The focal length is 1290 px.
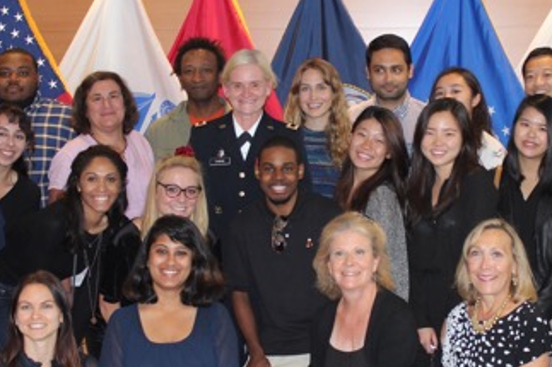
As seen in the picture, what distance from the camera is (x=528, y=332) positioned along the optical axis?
4185 mm

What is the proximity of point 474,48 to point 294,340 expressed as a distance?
7.46 feet

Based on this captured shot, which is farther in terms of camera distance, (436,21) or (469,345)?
(436,21)

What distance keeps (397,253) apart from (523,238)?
48 centimetres

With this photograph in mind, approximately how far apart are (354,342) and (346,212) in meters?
0.50

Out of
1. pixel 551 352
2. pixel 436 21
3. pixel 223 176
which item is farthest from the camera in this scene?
pixel 436 21

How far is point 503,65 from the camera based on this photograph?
20.7ft

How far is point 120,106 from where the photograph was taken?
5213mm

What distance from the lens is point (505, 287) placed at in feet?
13.9

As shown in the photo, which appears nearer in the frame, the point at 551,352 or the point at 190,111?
the point at 551,352

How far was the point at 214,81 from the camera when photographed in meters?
5.48

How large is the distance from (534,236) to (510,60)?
2.13 meters

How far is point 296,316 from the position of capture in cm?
465

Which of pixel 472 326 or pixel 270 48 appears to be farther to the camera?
pixel 270 48

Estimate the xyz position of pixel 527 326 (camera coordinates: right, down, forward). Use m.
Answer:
(0.83, 0.47, 4.19)

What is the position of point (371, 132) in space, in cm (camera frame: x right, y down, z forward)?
(35, -19, 472)

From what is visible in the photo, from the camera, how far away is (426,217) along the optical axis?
4660mm

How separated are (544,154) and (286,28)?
2199mm

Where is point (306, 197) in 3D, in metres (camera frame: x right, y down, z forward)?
(0.11, 0.05, 4.70)

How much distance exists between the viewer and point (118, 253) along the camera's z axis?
187 inches

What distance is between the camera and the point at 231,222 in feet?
15.6

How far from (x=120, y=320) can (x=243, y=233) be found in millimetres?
594

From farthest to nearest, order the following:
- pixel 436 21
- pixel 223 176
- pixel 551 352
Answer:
pixel 436 21, pixel 223 176, pixel 551 352
